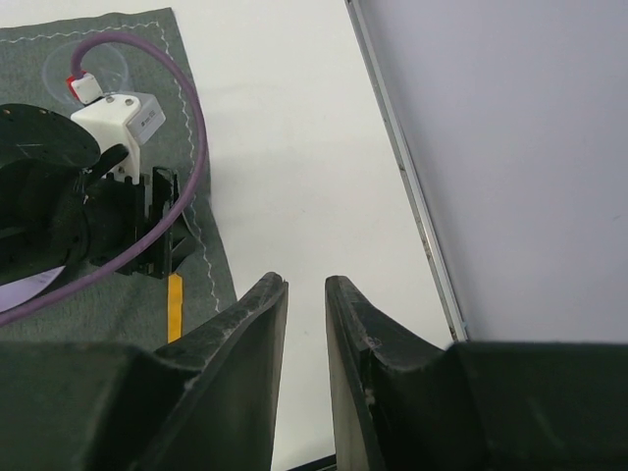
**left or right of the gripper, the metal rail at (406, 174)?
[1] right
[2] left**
1

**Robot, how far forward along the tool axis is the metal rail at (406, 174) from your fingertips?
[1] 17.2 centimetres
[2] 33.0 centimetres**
2

